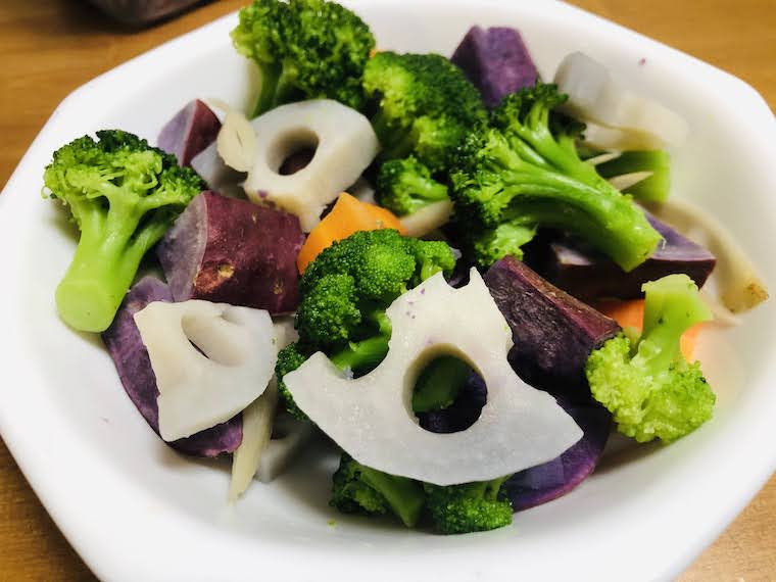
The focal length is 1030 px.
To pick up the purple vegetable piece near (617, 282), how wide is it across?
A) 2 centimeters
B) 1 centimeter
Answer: A
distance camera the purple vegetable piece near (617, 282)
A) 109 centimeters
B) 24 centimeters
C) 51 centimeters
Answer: B
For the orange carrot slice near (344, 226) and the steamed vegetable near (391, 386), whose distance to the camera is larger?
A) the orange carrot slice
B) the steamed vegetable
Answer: A
